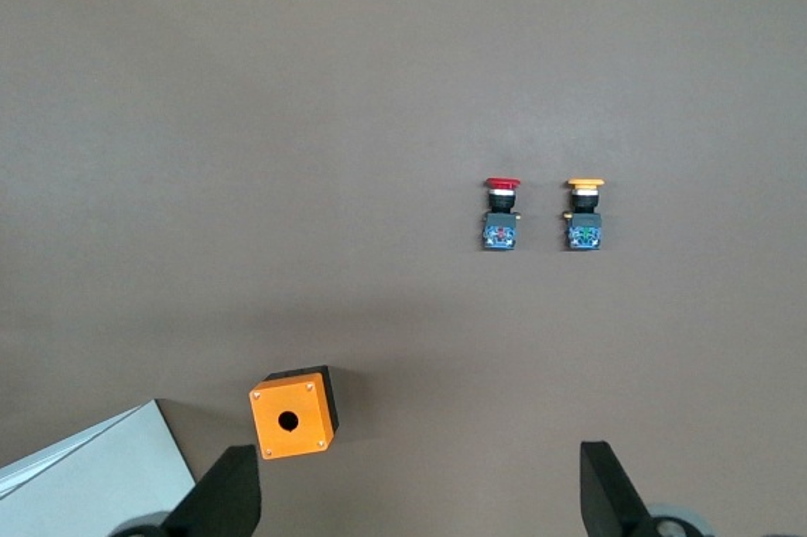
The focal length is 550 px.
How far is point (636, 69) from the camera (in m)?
0.61
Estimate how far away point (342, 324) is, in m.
0.64
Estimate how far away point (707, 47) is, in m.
0.60
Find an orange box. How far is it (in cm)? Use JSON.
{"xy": [293, 406], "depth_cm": 58.0}
